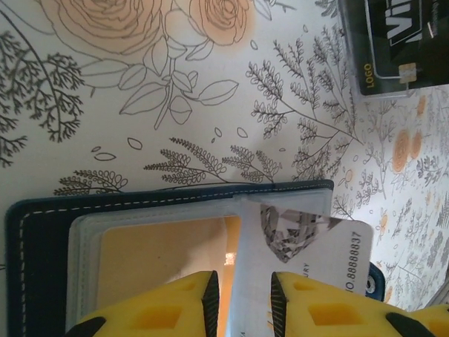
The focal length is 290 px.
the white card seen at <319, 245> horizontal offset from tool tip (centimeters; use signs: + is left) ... -2.6
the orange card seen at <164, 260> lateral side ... left
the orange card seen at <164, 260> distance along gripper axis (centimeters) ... 0.6
